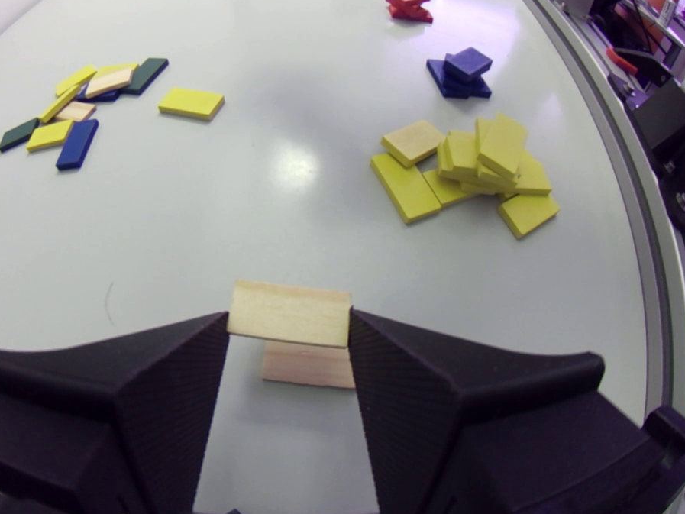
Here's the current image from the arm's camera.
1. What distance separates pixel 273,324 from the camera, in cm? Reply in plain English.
Along the camera's viewing axis, pixel 273,324 is 14.4 centimeters out.
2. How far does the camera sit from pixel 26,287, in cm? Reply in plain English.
Along the camera's viewing axis, pixel 26,287 is 13.4 centimeters out.
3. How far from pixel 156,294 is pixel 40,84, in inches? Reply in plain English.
As the crow flies, pixel 40,84 to pixel 156,294 is 11.1 inches.
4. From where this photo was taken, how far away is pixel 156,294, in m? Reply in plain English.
The camera is separated from pixel 156,294 by 0.144 meters.
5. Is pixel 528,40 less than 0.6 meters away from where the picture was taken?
yes
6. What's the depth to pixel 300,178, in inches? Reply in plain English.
Pixel 300,178 has a depth from the camera of 7.0 inches.
